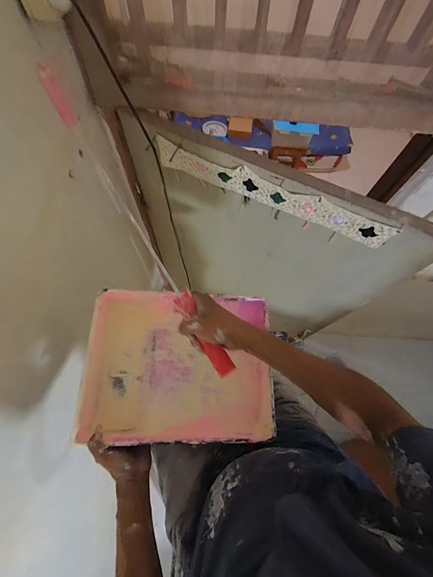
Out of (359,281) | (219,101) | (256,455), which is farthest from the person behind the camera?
(359,281)

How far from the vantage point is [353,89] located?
1.838 feet

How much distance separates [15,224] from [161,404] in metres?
0.430

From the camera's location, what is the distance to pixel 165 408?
1.654 feet

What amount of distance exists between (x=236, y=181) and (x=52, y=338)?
55.8 cm

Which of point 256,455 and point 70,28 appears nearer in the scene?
point 256,455

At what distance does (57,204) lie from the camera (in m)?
0.563

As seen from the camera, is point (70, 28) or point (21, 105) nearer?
point (21, 105)

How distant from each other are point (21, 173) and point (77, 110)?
20.3 centimetres

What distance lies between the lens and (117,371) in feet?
1.831

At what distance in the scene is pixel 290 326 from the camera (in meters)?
1.360

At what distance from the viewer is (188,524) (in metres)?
0.414

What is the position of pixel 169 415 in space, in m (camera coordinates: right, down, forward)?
(-0.090, 0.242, 0.499)

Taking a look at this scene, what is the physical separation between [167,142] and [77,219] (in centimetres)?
28.4

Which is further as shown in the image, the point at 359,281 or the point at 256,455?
the point at 359,281

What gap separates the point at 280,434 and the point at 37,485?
1.816 ft

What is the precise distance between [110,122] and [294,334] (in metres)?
1.179

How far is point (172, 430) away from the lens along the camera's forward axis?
489 millimetres

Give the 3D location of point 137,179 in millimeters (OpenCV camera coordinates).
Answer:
(-257, -354, 853)

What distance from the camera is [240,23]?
1.658ft

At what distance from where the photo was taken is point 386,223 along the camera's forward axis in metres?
0.541

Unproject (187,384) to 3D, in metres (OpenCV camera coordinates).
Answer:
(-0.058, 0.192, 0.524)

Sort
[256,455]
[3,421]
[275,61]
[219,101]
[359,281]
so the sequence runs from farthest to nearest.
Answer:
[359,281] → [219,101] → [275,61] → [3,421] → [256,455]
